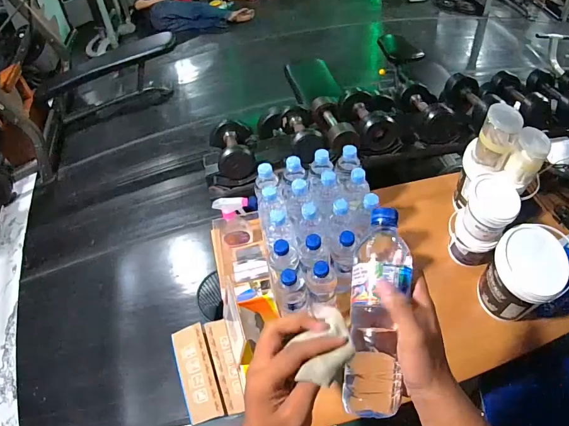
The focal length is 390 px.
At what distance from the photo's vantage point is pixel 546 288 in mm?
727

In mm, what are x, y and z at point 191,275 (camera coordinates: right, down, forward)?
(-487, 321, 1971)

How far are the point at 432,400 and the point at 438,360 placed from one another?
0.142ft

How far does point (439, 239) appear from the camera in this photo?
3.322ft

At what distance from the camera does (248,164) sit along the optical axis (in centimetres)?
111.5

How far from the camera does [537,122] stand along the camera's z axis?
1.138m

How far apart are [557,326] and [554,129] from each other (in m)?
0.790

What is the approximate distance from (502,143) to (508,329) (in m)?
0.467

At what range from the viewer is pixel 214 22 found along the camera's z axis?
10.784ft

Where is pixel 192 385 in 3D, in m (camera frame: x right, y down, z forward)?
(-0.327, 0.586, 1.213)

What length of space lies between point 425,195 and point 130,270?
158.4 centimetres

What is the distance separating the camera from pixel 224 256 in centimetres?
100.9

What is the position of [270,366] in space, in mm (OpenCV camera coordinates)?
(-14, 140, 334)

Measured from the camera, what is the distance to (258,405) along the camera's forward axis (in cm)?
33.0

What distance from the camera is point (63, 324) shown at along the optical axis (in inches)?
70.65

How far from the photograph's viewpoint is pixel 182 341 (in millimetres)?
1300
